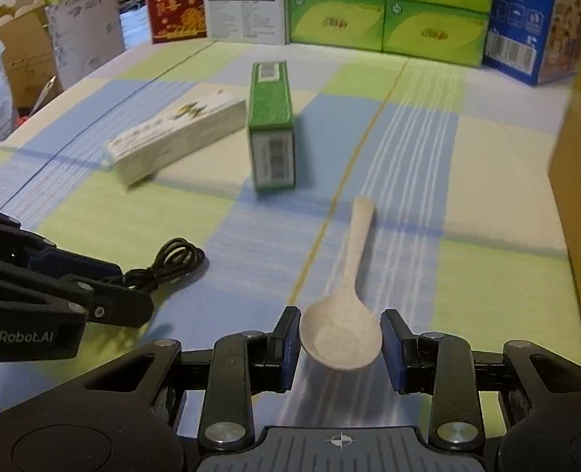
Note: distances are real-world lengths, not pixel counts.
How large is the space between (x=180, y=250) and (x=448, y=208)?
0.589 feet

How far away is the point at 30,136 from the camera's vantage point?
38.7 cm

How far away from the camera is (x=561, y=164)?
246 mm

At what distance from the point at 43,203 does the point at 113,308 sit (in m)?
0.20

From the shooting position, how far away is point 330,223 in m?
0.26

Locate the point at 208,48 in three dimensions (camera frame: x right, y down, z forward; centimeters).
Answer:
(-12.5, -26.9, 52.4)

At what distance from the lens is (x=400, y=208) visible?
26.2cm

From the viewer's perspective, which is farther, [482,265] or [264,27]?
[264,27]

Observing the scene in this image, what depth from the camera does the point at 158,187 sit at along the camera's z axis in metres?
0.30

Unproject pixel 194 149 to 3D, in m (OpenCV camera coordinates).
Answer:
(-0.083, -0.073, 0.326)

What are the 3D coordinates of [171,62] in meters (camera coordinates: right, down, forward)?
(-0.170, -0.237, 0.498)

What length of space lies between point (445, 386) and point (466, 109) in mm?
361

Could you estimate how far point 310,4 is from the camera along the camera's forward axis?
463 mm

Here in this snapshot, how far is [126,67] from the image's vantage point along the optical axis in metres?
0.50

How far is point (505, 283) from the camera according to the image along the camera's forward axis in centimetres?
20.9

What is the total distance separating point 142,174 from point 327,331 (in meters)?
0.22

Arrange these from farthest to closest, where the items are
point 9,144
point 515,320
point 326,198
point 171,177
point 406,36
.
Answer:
point 406,36, point 9,144, point 171,177, point 326,198, point 515,320

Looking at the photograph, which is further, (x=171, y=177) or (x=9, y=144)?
(x=9, y=144)

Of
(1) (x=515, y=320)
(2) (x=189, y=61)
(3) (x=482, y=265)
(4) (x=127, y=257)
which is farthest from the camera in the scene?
(2) (x=189, y=61)

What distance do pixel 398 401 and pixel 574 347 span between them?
10.7cm

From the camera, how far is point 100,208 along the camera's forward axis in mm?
285

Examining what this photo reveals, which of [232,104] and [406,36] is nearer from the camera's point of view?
[232,104]

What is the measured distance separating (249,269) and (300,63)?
1.055 feet
